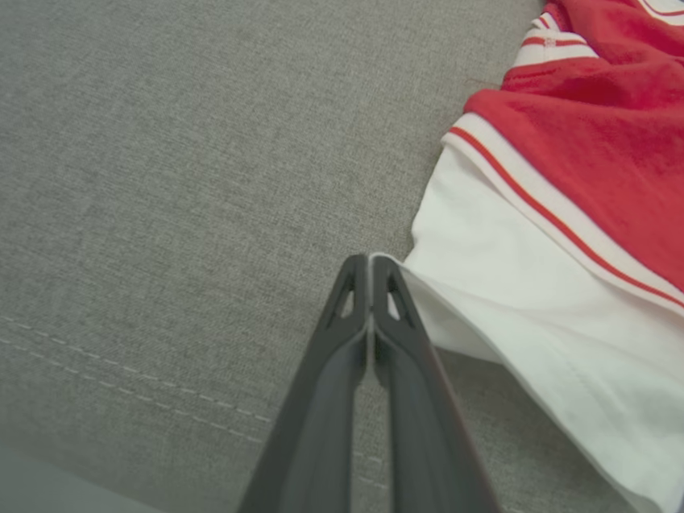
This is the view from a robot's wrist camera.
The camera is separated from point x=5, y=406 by 0.12 m.
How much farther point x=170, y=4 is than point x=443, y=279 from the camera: 0.04 m.
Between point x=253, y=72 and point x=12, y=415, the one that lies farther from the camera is point x=253, y=72.
